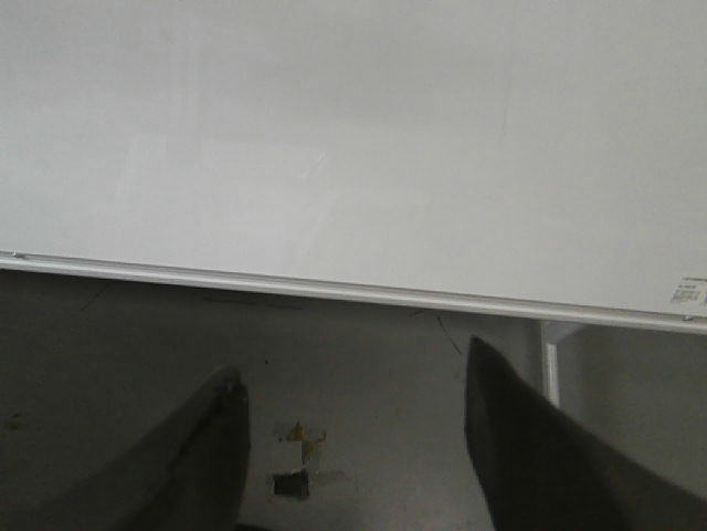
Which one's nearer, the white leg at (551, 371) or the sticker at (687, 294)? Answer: the sticker
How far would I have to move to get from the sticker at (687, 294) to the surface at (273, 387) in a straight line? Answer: 72.9cm
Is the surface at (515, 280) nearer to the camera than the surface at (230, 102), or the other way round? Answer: the surface at (230, 102)
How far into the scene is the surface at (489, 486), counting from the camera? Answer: 10.1cm
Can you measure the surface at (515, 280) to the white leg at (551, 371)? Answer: 61.4cm
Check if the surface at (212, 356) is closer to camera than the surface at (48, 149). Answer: no
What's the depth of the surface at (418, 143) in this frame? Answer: 33.2cm
